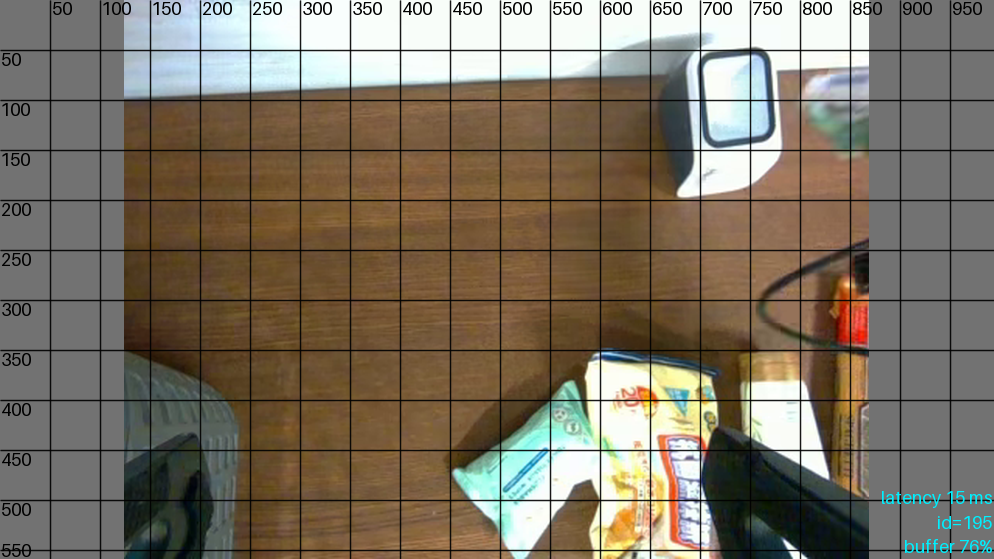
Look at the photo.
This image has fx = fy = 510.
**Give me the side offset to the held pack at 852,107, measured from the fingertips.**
Right by 26.3 cm

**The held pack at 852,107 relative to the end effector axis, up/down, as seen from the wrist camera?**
Up by 2.9 cm

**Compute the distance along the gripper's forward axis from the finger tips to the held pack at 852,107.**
Approx. 28.1 cm

